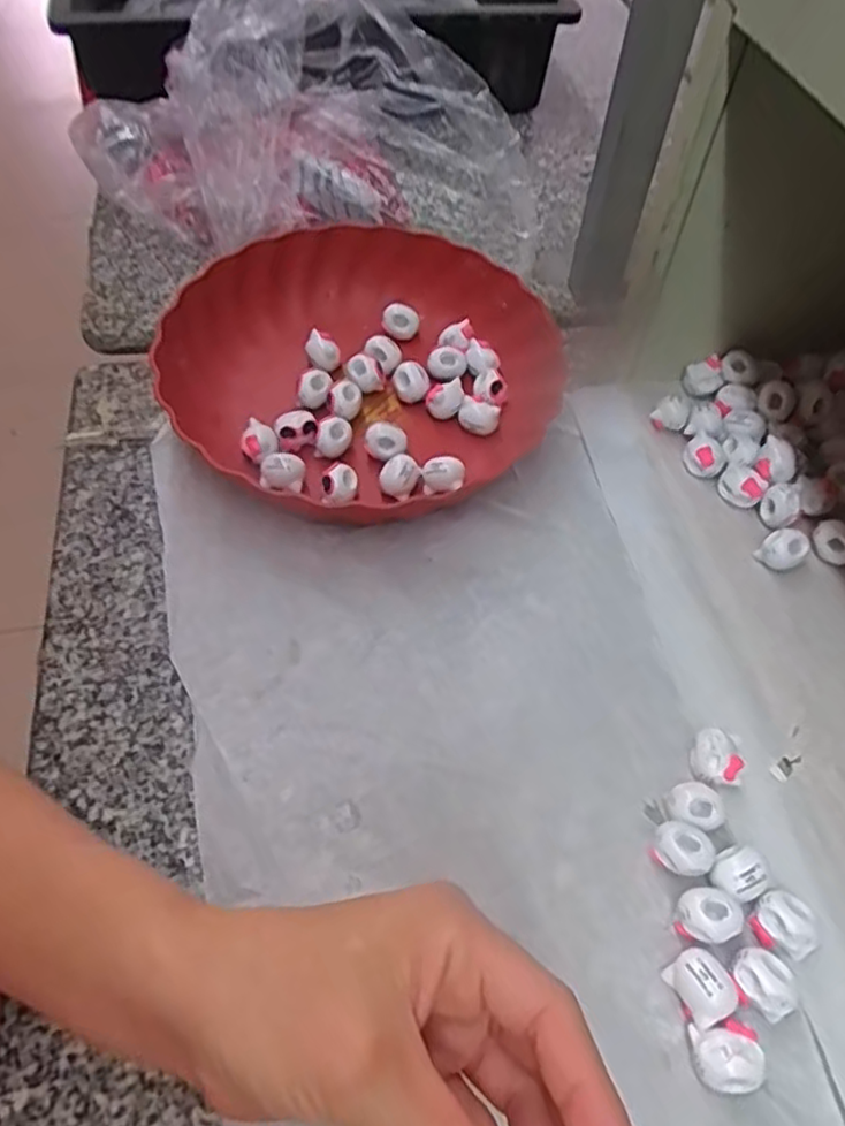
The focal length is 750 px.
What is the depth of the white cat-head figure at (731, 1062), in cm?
28.8
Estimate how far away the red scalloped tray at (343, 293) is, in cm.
48.8
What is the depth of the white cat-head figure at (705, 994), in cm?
30.2
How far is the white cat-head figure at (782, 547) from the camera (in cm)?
41.2
